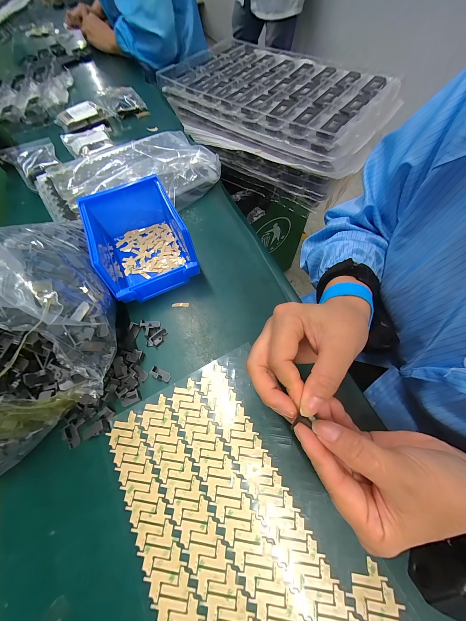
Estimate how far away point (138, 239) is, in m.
0.26
